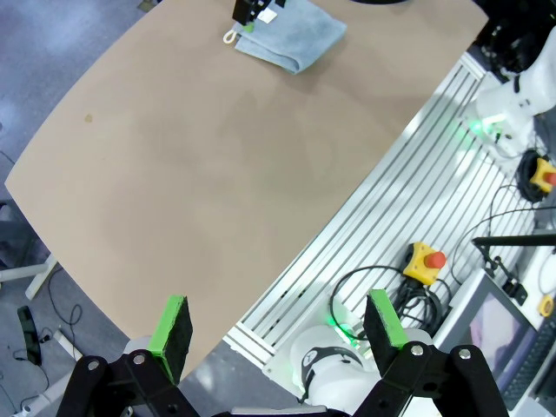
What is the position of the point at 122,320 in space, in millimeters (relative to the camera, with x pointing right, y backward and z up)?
(-297, -537, -202)

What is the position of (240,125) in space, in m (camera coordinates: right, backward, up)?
(-0.069, -0.568, 0.166)

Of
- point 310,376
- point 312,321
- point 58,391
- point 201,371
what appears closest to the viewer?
point 310,376

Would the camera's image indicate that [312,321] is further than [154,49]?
Yes

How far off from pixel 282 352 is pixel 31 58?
7.246 feet

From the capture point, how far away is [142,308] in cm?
54.0

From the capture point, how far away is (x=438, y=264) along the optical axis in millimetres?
613

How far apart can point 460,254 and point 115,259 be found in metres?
0.808

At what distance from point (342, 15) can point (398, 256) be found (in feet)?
1.886

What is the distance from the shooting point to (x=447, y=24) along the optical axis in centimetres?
61.2

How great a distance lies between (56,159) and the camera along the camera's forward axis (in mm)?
544

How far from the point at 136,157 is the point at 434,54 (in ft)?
2.253

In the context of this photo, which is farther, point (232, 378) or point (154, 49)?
point (232, 378)

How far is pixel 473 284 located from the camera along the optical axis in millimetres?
661

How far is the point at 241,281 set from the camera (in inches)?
21.79

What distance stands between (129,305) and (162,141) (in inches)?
12.51

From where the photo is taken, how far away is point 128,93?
559 millimetres

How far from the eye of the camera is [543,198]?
2.457 ft

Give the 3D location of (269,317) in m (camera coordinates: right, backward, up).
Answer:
(-0.017, -0.692, -0.232)

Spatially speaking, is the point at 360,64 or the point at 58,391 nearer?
the point at 360,64

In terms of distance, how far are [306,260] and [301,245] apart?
148 millimetres

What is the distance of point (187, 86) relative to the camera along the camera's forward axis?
566mm

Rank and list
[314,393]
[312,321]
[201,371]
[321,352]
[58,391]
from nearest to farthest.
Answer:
[314,393] < [321,352] < [312,321] < [58,391] < [201,371]
